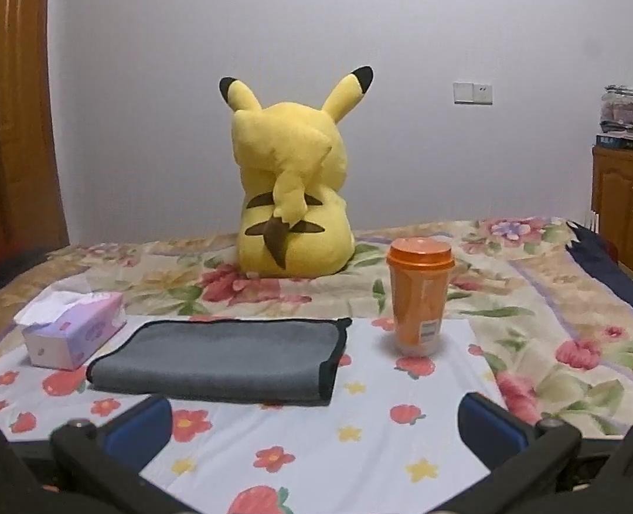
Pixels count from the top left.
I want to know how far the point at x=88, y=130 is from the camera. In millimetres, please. It's roughly 1855 mm from the lens.
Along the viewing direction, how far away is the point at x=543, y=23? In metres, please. Roughly 1.523 m from the viewpoint.
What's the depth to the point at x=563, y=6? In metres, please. 1.479 m from the camera.
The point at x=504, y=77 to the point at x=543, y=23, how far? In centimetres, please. It's about 34.7 cm.
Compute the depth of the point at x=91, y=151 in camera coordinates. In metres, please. 1.885 m from the camera.
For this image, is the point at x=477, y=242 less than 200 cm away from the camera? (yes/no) Yes
